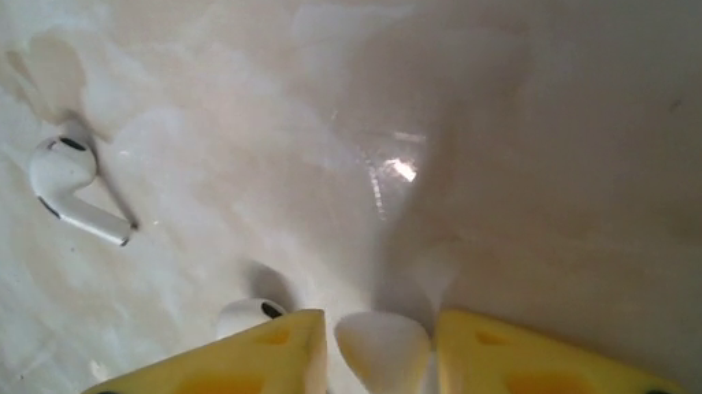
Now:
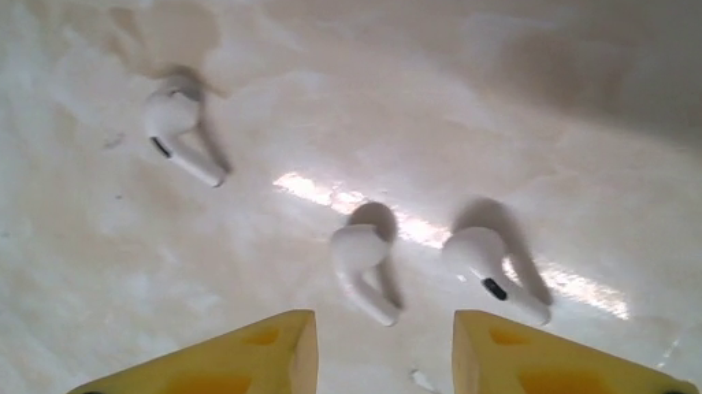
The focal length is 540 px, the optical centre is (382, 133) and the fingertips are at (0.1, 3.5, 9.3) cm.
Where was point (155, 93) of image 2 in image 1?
[38, 146]
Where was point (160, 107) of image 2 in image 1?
[40, 162]
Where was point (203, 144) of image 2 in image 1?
[109, 195]
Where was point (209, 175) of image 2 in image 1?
[111, 233]
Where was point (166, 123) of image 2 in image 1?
[48, 181]
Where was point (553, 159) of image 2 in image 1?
[451, 218]
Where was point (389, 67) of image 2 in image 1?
[234, 96]
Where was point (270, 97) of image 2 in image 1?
[143, 140]
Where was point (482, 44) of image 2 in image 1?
[323, 54]
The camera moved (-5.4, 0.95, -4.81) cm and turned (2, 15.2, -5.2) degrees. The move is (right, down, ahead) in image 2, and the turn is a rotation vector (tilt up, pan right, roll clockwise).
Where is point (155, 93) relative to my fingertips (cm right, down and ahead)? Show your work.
Same point in image 1: (38, 146)
Lens distortion: small
Without the rotation = (38, 146) rotated by (-2, -15.2, 5.2) degrees = (-212, 124)
Shift in x = -212 - 155 = -367 px
Pixels from centre = -212 - 382 = -594 px
Depth = (focal length × move right - pixels from centre × move ahead) / shift = (540 × (-5.4) - (-594) × (-4.81)) / (-367) = (-2916 - 2857.14) / (-367) = -5773.14 / (-367) = 15.7 cm
Right of the camera = (x - centre x) × depth / focal length = (155 - 382) × 15.7 / 540 = -6.6 cm
Down from the camera = (y - centre y) × depth / focal length = (93 - 133) × 15.7 / 540 = -1.2 cm
Offset = (right, down, depth) - fingertips = (-6.6, -1.2, 15.7) - (0.1, 3.5, 9.3) = (-6.7, -4.7, 6.4) cm
Between the fingers? no
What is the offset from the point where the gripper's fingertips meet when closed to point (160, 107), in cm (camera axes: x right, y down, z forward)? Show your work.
Same point in image 1: (40, 162)
Lens distortion: small
Without the rotation = (40, 162) rotated by (-2, -15.2, 5.2) degrees = (-212, 144)
Shift in x = -212 - 160 = -372 px
Pixels from centre = -212 - 382 = -594 px
Depth = (focal length × move right - pixels from centre × move ahead) / shift = (540 × (-5.4) - (-594) × (-4.81)) / (-372) = (-2916 - 2857.14) / (-372) = -5773.14 / (-372) = 15.5 cm
Right of the camera = (x - centre x) × depth / focal length = (160 - 382) × 15.5 / 540 = -6.4 cm
Down from the camera = (y - centre y) × depth / focal length = (107 - 133) × 15.5 / 540 = -0.7 cm
Offset = (right, down, depth) - fingertips = (-6.4, -0.7, 15.5) - (0.1, 3.5, 9.3) = (-6.5, -4.2, 6.2) cm
Between the fingers? no
